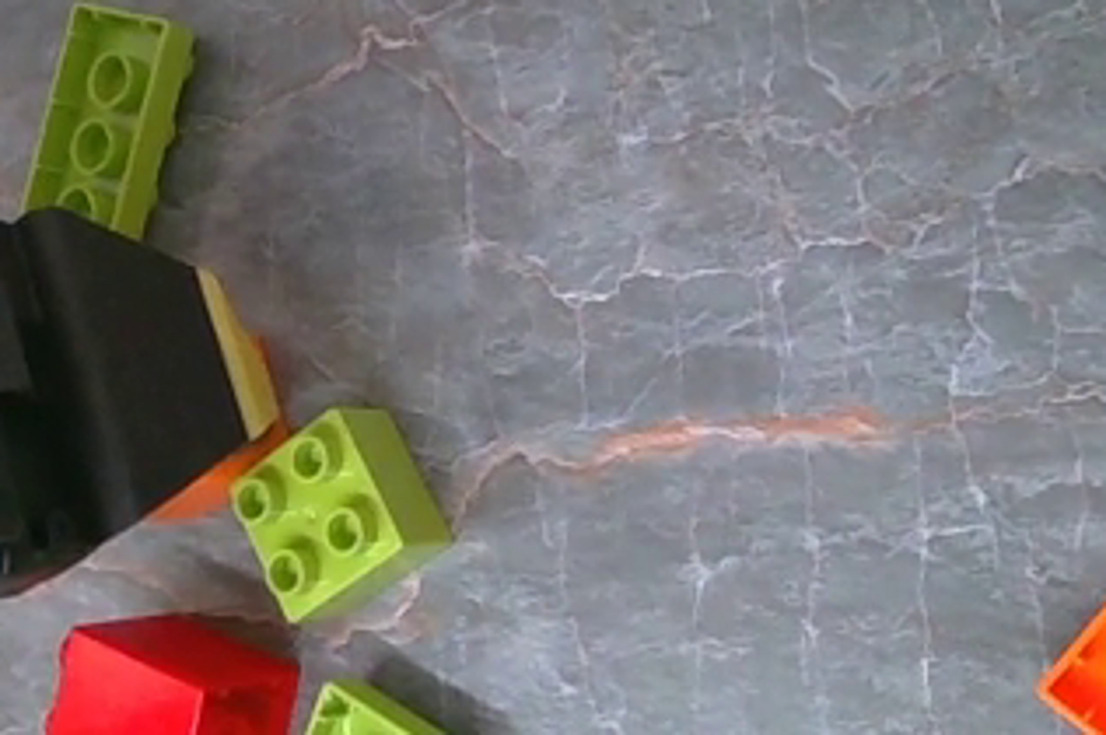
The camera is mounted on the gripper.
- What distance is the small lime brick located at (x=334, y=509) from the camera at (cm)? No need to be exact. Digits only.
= 26
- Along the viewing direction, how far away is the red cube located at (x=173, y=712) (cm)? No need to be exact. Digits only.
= 27
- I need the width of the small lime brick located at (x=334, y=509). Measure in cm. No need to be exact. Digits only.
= 4
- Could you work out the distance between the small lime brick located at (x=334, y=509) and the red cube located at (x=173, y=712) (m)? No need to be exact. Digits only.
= 0.05
